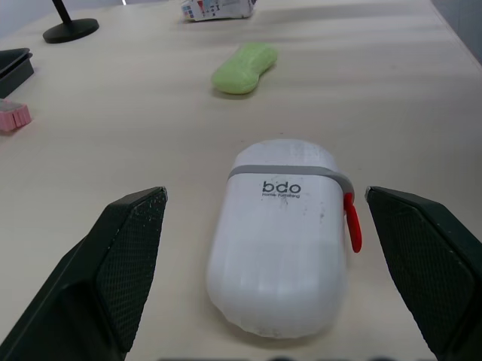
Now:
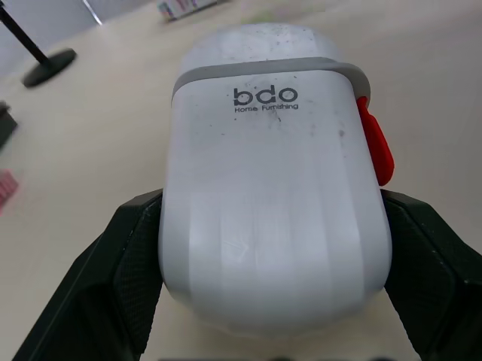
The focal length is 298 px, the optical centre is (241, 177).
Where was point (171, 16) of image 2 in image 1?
[191, 18]
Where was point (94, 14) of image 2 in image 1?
out of view
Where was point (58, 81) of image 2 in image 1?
[78, 44]
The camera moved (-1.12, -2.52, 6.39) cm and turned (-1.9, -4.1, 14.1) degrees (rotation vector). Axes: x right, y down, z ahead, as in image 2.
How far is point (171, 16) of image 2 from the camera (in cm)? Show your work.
Same point in image 1: (191, 18)
Lens distortion: small
Without the rotation = (191, 18) rotated by (1.9, 4.1, -14.1) degrees = (173, 22)
Shift in y = 22 - 16 = 6 px, too small to triangulate
Depth ≈ 41.0 cm
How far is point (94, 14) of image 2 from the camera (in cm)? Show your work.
Same point in image 1: out of view, so can't triangulate
Depth ≈ 87.9 cm
